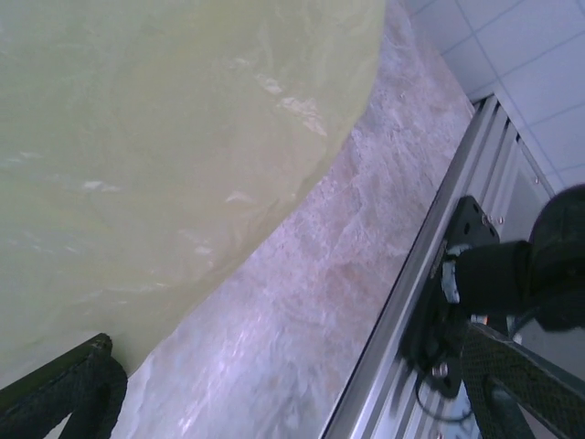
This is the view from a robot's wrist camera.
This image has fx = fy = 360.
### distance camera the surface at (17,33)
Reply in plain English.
Seen from the camera, the surface at (17,33) lies at a depth of 176mm.

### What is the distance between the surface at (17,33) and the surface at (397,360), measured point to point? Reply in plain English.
The estimated distance from the surface at (397,360) to the surface at (17,33) is 310mm.

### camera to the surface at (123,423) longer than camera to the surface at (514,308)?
no

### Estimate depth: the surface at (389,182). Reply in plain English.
In this image, the depth of the surface at (389,182) is roughly 318mm.

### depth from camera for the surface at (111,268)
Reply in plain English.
Seen from the camera, the surface at (111,268) lies at a depth of 174mm.

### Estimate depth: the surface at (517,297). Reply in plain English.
The surface at (517,297) has a depth from the camera of 266mm.

